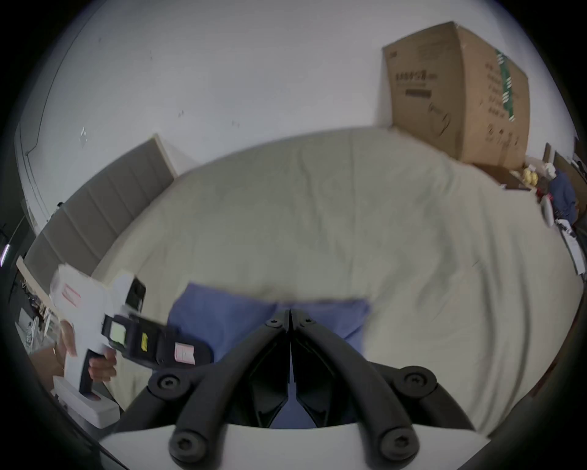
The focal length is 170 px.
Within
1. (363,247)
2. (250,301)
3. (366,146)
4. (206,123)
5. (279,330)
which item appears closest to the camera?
(279,330)

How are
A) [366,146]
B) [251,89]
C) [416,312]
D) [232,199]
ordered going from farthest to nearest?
[251,89], [366,146], [232,199], [416,312]

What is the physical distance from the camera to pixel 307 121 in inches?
33.45

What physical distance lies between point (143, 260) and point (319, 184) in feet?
1.637

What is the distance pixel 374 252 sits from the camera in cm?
22.5

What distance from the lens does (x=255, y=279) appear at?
0.239 metres

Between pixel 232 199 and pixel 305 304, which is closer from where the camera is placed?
pixel 305 304

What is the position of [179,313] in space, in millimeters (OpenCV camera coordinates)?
(-173, 119, 211)

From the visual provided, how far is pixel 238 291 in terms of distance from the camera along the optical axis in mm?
229

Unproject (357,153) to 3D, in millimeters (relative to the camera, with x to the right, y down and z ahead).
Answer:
(208, -267, 499)

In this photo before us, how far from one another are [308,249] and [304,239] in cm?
2.3

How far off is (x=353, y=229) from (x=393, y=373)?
0.764 ft

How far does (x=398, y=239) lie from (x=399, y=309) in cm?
10.8

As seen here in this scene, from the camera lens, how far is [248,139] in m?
0.929

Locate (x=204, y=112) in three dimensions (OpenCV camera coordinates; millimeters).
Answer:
(-537, -744, 793)

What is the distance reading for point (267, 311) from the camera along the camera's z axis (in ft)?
0.634

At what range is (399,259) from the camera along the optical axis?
0.674 ft

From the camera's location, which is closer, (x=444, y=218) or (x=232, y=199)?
(x=444, y=218)

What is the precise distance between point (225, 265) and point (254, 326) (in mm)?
129

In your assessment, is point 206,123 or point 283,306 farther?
point 206,123

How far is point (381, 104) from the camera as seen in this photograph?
72.9cm

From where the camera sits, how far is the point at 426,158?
0.405 meters

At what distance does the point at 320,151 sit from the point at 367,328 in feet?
1.915
